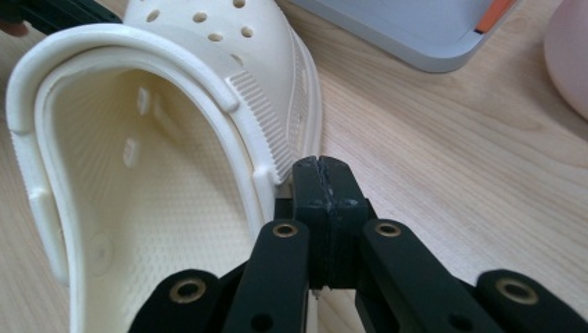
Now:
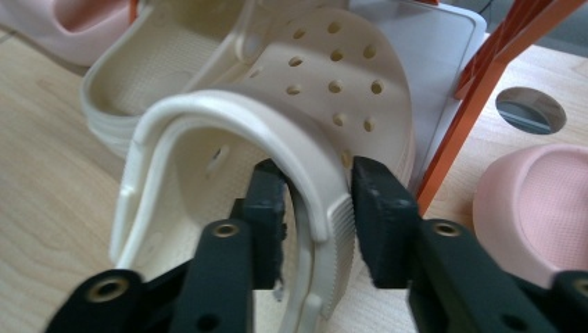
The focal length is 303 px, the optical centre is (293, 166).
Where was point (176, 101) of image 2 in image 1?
moved
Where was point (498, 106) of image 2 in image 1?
out of view
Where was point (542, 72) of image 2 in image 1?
out of view
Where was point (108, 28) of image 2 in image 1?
out of view
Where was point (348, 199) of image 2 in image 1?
on the gripper
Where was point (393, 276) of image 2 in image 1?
on the gripper
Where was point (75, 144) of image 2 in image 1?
out of view
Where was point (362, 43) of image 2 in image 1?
out of view
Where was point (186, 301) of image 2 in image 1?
on the gripper
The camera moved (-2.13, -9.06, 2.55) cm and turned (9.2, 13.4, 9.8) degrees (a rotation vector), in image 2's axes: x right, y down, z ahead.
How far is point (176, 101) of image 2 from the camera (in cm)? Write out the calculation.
Same point in image 1: it moved, so can't triangulate
Depth by eye: about 8.8 cm
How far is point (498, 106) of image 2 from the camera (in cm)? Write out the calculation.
Same point in image 1: out of view, so can't triangulate
Depth by eye: about 24.3 cm
